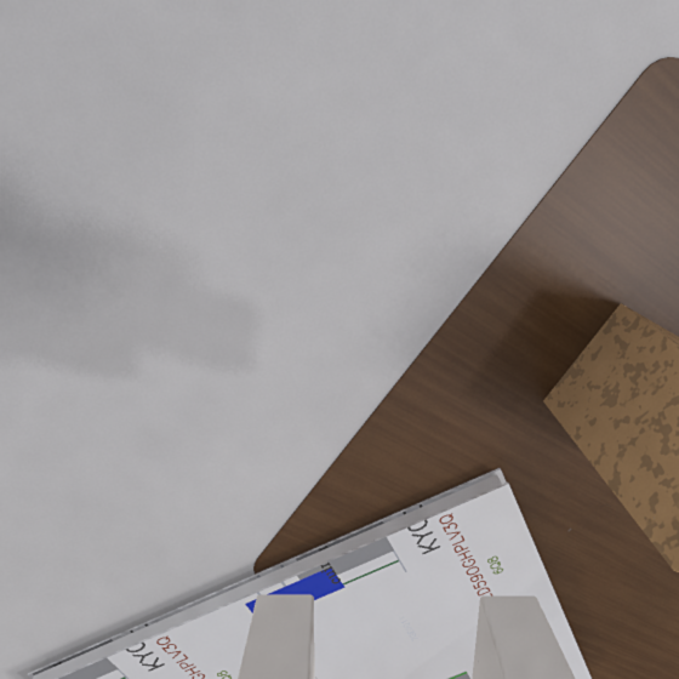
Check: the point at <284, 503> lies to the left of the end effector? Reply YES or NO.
YES.
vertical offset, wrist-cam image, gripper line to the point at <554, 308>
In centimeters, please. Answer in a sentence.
The point at <554, 308> is 2.9 centimeters up.
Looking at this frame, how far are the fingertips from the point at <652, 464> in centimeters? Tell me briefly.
Close to 10.0 centimeters.
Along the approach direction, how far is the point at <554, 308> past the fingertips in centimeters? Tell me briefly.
About 11.2 centimeters along the axis.
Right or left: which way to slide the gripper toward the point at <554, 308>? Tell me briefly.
Confirmed: right.
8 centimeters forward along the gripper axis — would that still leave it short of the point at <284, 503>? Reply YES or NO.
YES.
